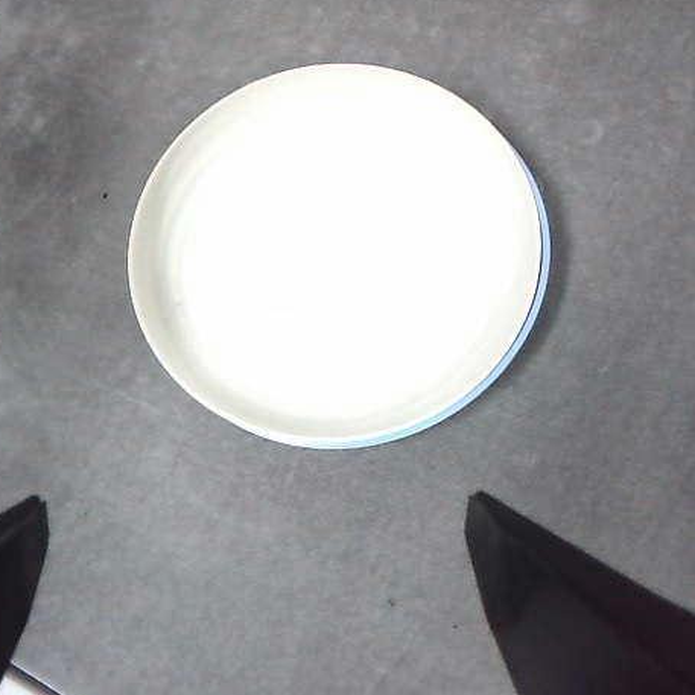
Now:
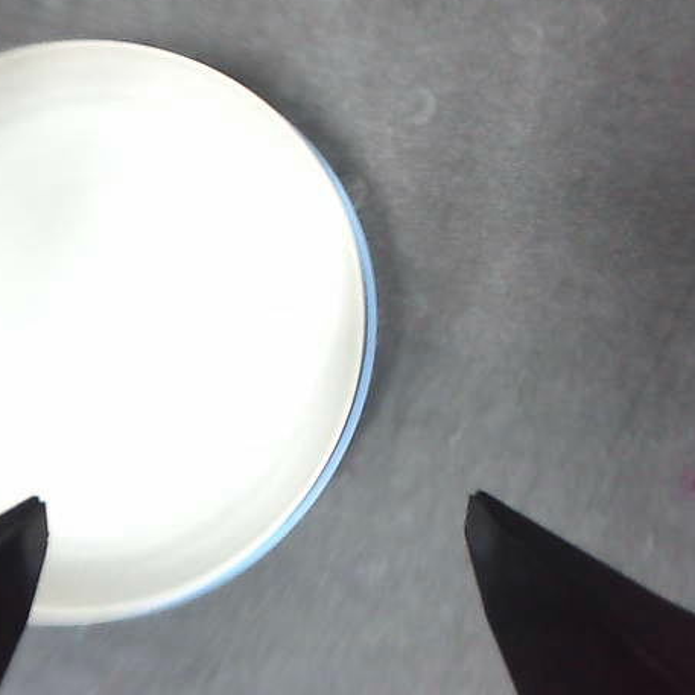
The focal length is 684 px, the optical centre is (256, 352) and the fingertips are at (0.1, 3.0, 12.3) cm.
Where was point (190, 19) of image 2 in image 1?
[417, 63]
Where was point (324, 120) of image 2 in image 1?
[514, 138]
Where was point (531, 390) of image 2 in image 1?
[668, 340]
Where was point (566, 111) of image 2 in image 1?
out of view
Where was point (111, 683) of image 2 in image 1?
[308, 518]
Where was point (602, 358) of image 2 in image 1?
out of view
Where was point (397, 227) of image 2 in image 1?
[566, 215]
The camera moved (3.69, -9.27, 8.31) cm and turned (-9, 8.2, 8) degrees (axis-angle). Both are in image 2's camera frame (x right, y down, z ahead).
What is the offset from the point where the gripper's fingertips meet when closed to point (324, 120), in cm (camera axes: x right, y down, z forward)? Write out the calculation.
Same point in image 1: (514, 138)
Lens distortion: small
Corrected for the turn = (514, 138) rotated by (9, -8.2, -8) degrees = (381, -4)
Disparity in y = -4 - 120 = -124 px
Pixels from centre = -4 - 352 = -356 px
Depth = (focal length × move down - pixels from centre × move ahead) / disparity = (684 × (-9.27) - (-356) × 8.31) / (-124) = (-6340.68 - (-2958.36)) / (-124) = -3382.32 / (-124) = 27.3 cm
Right of the camera = (x - centre x) × depth / focal length = (324 - 256) × 27.3 / 684 = 2.7 cm
Down from the camera = (y - centre y) × depth / focal length = (120 - 352) × 27.3 / 684 = -9.3 cm
Offset = (right, down, depth) - fingertips = (2.7, -9.3, 27.3) - (0.1, 3.0, 12.3) = (2.6, -12.3, 15.0) cm
Between the fingers? no
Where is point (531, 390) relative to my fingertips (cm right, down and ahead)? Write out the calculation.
Same point in image 1: (668, 340)
Lens distortion: small
Corrected for the turn = (668, 340) rotated by (9, -8.2, -8) degrees = (539, 188)
Disparity in y = 188 - 390 = -202 px
Pixels from centre = 188 - 352 = -164 px
Depth = (focal length × move down - pixels from centre × move ahead) / disparity = (684 × (-9.27) - (-164) × 8.31) / (-202) = (-6340.68 - (-1362.84)) / (-202) = -4977.84 / (-202) = 24.6 cm
Right of the camera = (x - centre x) × depth / focal length = (531 - 256) × 24.6 / 684 = 9.9 cm
Down from the camera = (y - centre y) × depth / focal length = (390 - 352) × 24.6 / 684 = 1.4 cm
Offset = (right, down, depth) - fingertips = (9.9, 1.4, 24.6) - (0.1, 3.0, 12.3) = (9.8, -1.6, 12.3) cm
Between the fingers? no
